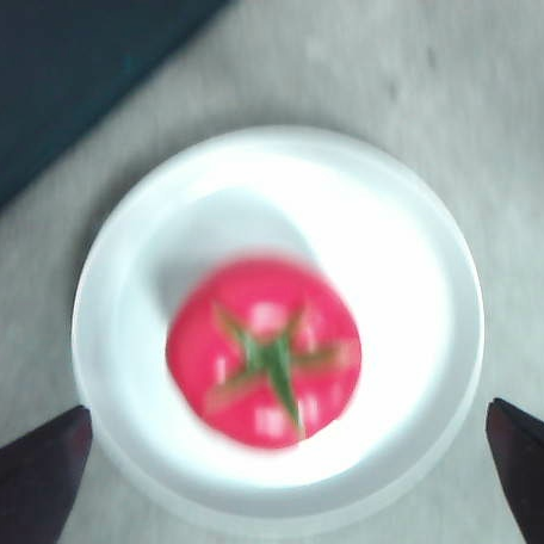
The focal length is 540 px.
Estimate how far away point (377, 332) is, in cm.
26.4
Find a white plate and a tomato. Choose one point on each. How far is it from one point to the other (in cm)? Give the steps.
White plate: pixel (315, 196), depth: about 25.1 cm
Tomato: pixel (265, 352), depth: about 19.6 cm
Difference across the image: about 6.9 cm
Depth difference = 25.1 - 19.6 = 5.5 cm
Distance = sqrt(difference across the image^2 + depth difference^2) = sqrt(6.9^2 + 5.5^2) = 8.8 cm
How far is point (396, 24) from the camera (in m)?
0.249
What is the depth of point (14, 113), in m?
0.234
